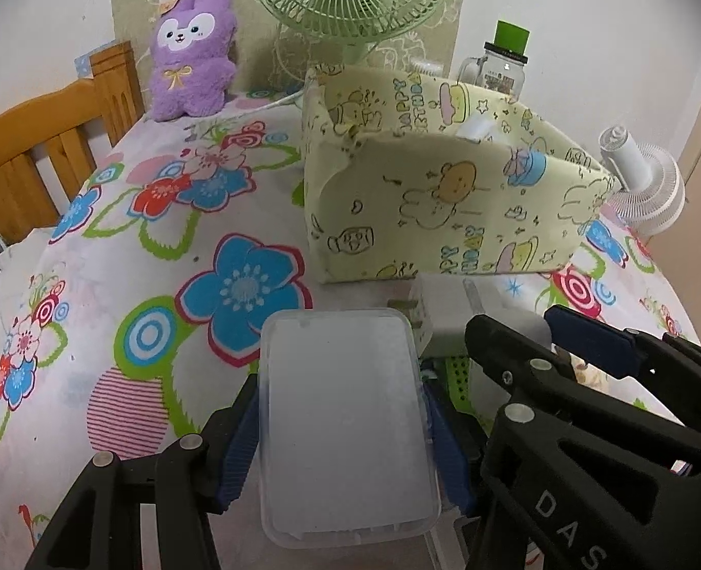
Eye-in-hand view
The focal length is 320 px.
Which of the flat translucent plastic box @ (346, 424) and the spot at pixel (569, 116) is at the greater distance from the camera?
That's the spot at pixel (569, 116).
